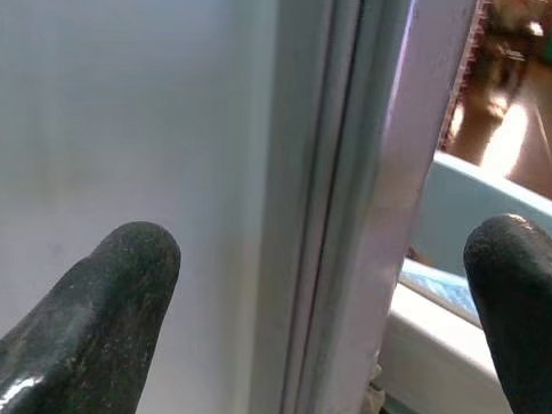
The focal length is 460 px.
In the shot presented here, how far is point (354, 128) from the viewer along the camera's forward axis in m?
0.12

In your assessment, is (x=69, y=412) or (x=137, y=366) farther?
(x=137, y=366)

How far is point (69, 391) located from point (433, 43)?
101 millimetres

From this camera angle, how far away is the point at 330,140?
0.12 meters

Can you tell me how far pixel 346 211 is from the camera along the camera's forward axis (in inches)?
5.04

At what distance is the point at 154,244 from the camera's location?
89 millimetres

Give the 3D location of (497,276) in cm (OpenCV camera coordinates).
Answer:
(4.2, 1.3, 8.7)

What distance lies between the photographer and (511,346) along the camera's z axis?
83 millimetres

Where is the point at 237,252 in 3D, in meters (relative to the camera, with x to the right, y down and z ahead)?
(-0.013, 0.015, 0.151)

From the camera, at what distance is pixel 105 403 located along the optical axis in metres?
0.07

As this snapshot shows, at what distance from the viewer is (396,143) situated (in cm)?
11.6

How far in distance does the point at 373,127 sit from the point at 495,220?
0.04 m

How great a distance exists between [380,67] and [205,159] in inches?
2.34

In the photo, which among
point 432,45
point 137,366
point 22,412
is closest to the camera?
point 22,412

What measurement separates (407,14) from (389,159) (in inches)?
1.36

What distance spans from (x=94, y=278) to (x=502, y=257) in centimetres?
7.3

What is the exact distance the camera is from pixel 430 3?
10.1cm

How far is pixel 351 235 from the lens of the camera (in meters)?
0.13

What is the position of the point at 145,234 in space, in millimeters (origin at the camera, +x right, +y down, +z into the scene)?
(-26, 5, 90)

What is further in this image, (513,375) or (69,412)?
(513,375)

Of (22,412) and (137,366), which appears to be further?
(137,366)

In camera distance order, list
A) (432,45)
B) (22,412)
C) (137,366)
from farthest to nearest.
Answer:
1. (432,45)
2. (137,366)
3. (22,412)
